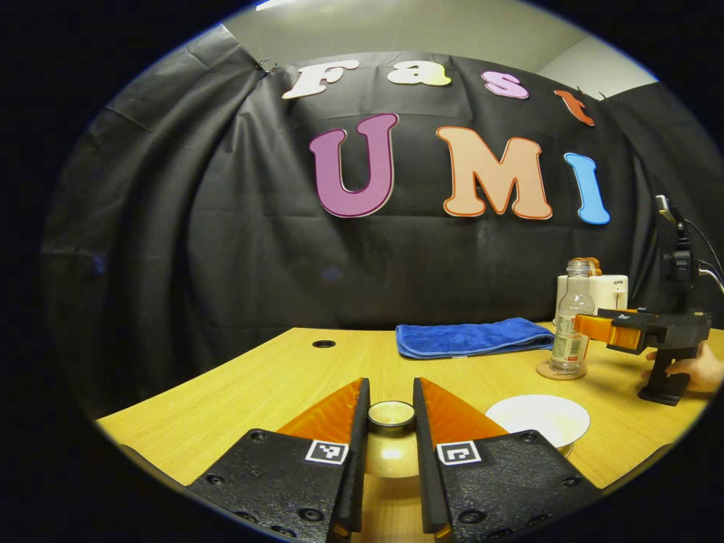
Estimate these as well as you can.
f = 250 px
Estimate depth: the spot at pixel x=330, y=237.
approximately 630 millimeters
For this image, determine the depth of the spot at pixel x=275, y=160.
approximately 631 millimeters
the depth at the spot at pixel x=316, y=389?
approximately 290 millimeters
